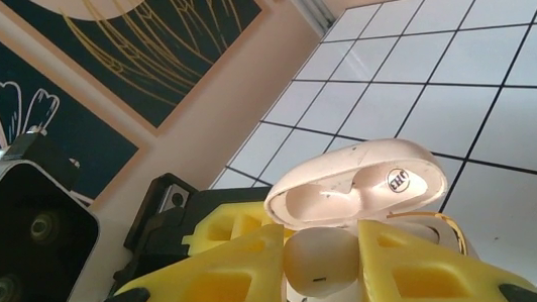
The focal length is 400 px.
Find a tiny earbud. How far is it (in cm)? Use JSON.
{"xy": [322, 256], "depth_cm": 8.3}
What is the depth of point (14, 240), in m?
0.105
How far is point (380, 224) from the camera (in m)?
0.087
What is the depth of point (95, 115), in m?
0.630
